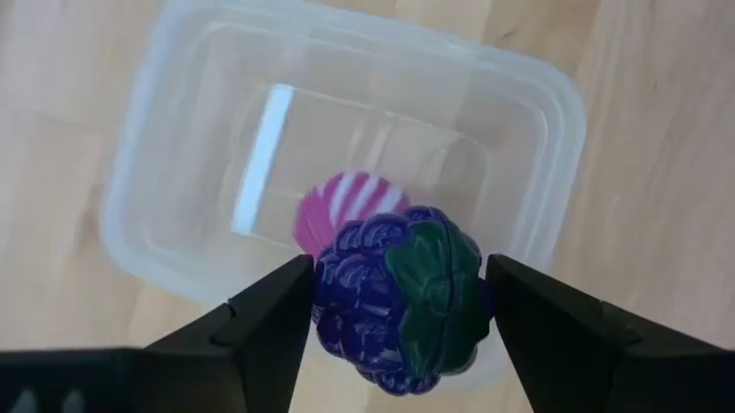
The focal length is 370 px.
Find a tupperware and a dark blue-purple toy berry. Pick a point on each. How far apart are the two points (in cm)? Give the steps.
Tupperware: at (172, 126), depth ≈ 20.4 cm
Dark blue-purple toy berry: at (396, 298), depth ≈ 8.9 cm
Offset in the image plane ≈ 13.4 cm
Depth offset = 20.4 − 8.9 = 11.5 cm
Distance = √(offset in the image plane² + depth offset²) = √(13.4² + 11.5²) = 17.7 cm
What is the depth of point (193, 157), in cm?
20.2
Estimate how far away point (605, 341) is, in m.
0.060
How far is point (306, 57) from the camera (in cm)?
19.4
